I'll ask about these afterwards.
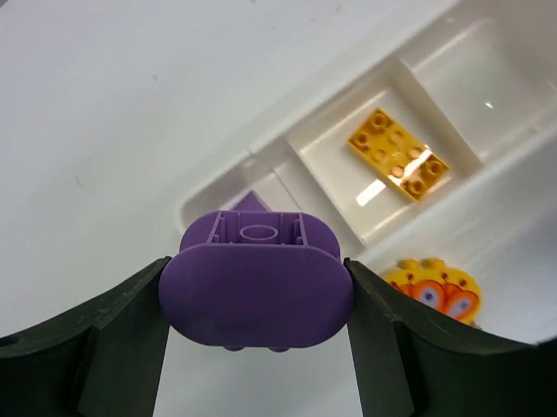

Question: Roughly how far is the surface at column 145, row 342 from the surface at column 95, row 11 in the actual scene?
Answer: Best guess: 32.0 cm.

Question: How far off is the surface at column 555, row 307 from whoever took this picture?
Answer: Its depth is about 25.8 cm.

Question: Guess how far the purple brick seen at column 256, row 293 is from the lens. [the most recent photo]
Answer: Approximately 12.2 cm.

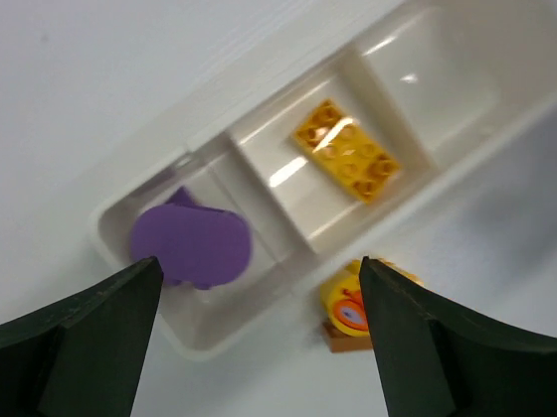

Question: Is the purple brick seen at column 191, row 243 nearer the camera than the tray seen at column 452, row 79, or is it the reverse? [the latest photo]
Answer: The purple brick, by the look of it.

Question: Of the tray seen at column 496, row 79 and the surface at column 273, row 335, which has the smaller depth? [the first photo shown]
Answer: The nearer one is the surface at column 273, row 335.

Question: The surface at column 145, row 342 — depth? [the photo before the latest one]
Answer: It's 11.1 cm away.

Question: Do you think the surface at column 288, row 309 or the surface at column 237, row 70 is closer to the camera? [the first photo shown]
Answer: The surface at column 288, row 309 is closer to the camera.

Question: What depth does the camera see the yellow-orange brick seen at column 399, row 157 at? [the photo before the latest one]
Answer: 25.6 cm from the camera.

